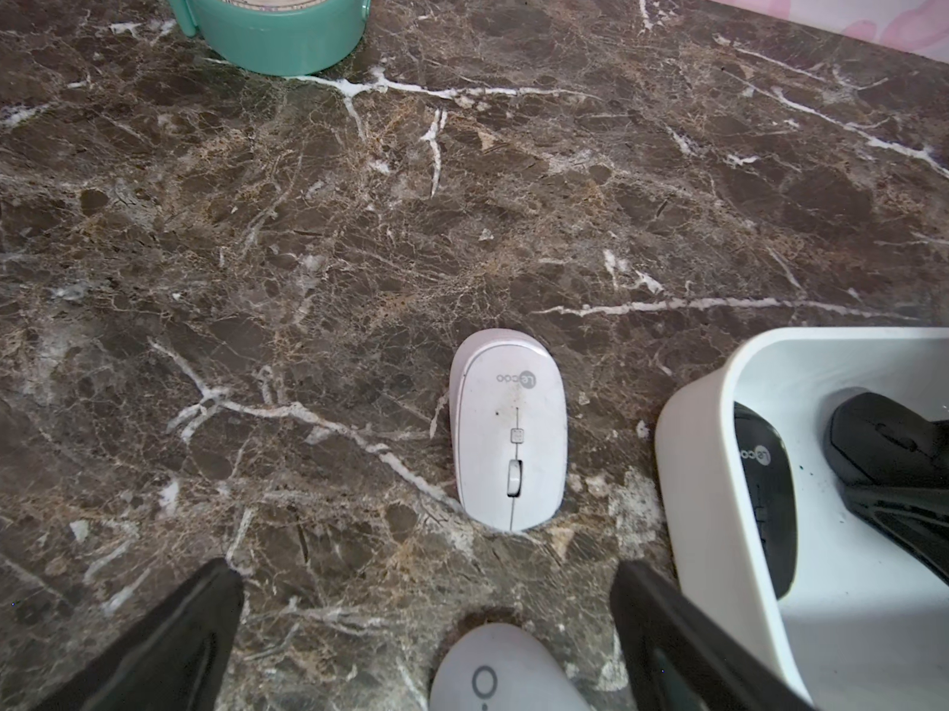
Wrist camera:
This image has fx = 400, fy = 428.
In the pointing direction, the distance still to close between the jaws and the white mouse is 0.093 metres.
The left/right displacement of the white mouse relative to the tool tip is 0.040 metres right.
